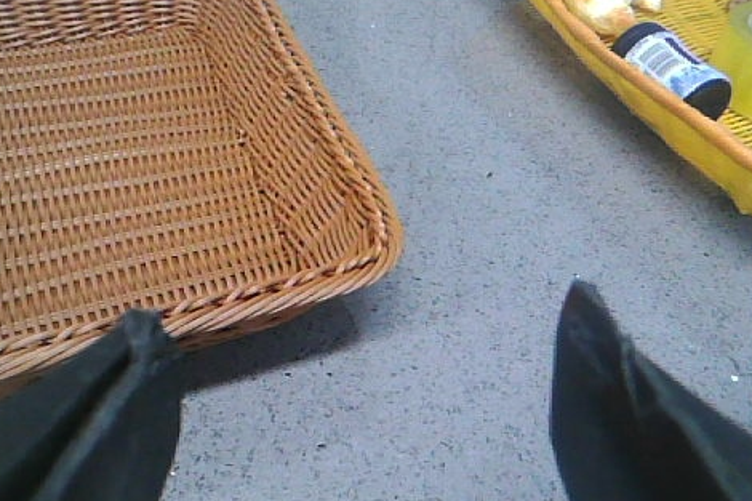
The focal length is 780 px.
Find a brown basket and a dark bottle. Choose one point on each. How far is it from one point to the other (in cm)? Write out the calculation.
Brown basket: pixel (112, 135), depth ≈ 46.8 cm
Dark bottle: pixel (648, 47), depth ≈ 53.8 cm
Gap across the image ≈ 34.8 cm
Depth gap = 53.8 - 46.8 = 7.0 cm
Distance = √(gap across the image² + depth gap²) = √(34.8² + 7.0²) = 35.5 cm
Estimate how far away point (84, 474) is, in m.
0.08
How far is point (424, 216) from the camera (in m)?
0.46
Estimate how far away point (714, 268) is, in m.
0.46
